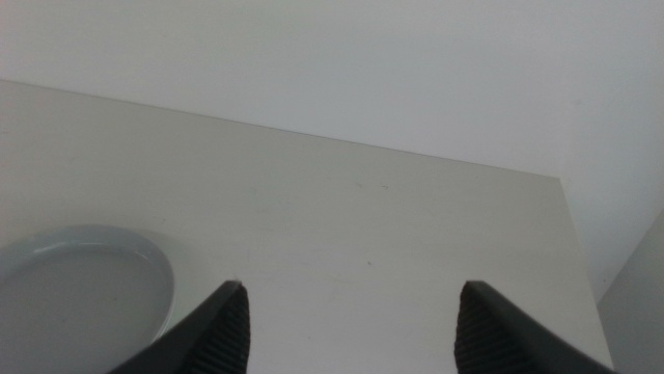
1. How far is the grey bowl located at (x=84, y=291) displaced sideways from the gripper fingers? In inches, please.
left 9.3 inches
2. how far away is the grey bowl located at (x=84, y=291) from the camera in this shot
In inches, please.
17.1 inches
